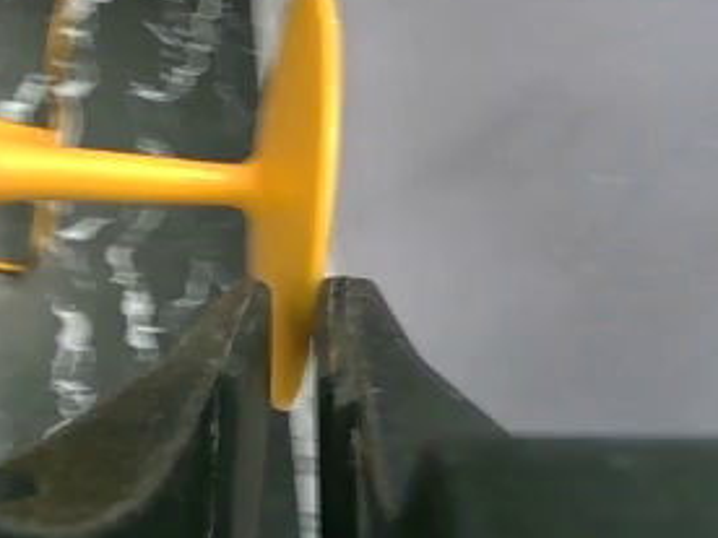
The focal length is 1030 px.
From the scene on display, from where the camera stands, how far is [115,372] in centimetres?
50.2

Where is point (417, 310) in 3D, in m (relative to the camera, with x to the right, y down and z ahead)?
(0.030, 0.020, 0.528)

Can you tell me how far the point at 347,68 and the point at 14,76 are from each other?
0.603ft

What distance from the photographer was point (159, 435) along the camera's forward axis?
0.284ft

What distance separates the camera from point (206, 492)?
9.8 cm

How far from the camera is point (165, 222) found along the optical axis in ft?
1.732

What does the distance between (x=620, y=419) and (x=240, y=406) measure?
0.304 metres

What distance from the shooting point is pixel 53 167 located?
16.4 centimetres

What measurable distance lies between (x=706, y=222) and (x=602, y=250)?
2.20 inches

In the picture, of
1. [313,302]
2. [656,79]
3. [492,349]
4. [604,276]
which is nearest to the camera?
[313,302]

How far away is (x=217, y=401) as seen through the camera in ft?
0.334

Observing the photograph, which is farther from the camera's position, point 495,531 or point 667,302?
point 667,302

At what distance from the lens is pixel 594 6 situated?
0.393 metres

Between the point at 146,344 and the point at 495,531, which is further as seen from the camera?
the point at 146,344

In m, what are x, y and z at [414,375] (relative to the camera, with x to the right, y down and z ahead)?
(0.006, 0.010, 0.103)

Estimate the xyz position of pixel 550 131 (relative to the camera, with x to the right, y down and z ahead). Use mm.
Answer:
(79, -57, 421)

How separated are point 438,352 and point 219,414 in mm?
413

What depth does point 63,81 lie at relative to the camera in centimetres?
51.1

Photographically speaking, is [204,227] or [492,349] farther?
[204,227]

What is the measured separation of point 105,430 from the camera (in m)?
0.088

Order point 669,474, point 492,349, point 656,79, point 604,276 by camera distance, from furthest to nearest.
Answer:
point 492,349 > point 604,276 > point 656,79 > point 669,474

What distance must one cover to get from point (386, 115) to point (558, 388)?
18.6 cm

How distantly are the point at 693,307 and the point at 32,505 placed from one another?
342 mm
